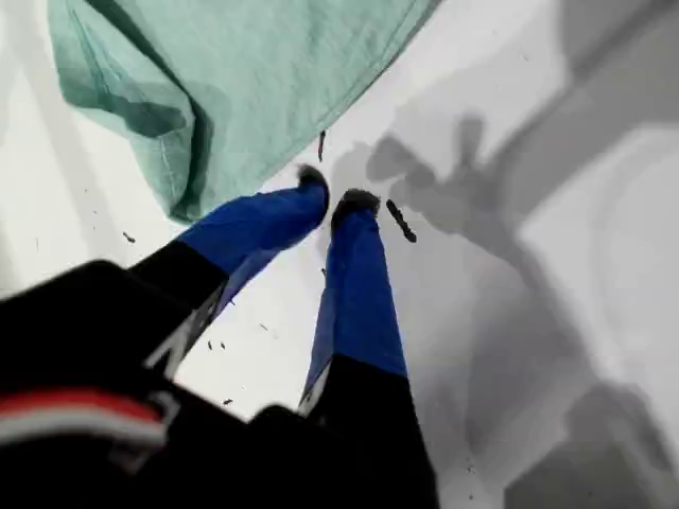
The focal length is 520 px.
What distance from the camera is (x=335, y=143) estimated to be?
0.20 metres

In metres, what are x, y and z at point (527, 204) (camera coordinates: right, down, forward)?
(0.058, -0.016, 0.159)

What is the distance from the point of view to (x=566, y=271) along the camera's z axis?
158 millimetres

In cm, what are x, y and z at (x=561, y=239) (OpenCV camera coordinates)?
(6.7, -0.5, 15.6)

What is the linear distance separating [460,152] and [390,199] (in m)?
0.03

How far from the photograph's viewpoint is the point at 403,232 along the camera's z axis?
18.5 cm

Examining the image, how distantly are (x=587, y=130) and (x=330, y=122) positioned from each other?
8.7 cm

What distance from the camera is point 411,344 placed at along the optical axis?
193 millimetres

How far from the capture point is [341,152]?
194mm

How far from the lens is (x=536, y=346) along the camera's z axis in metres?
0.17

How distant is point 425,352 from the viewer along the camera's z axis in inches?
7.49

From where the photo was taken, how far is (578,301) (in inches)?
6.19

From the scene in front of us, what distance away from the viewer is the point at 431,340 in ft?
0.62

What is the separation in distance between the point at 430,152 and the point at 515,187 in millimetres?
30

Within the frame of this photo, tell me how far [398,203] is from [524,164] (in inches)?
1.75

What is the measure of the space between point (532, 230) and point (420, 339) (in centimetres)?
5.7

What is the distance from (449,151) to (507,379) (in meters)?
0.08

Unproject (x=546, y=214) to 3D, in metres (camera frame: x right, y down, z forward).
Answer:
(0.063, -0.012, 0.157)
